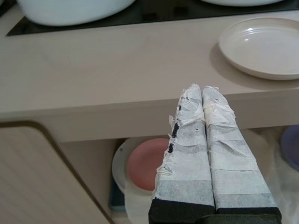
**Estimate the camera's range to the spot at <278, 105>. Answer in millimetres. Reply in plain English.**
The scene depth at the spot at <278, 105> is 390 millimeters.

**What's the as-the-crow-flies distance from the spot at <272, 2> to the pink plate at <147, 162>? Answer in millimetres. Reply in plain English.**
The distance from the spot at <272, 2> to the pink plate at <147, 162> is 595 millimeters.

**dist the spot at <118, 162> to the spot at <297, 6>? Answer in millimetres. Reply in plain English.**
A string stretched from the spot at <118, 162> to the spot at <297, 6> would measure 688 millimeters.

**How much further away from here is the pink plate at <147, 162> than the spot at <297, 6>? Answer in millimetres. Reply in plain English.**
Relative to the camera, the pink plate at <147, 162> is deeper than the spot at <297, 6> by 269 millimeters.

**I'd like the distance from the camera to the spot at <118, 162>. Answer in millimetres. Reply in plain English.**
The photo places the spot at <118, 162> at a depth of 834 millimeters.

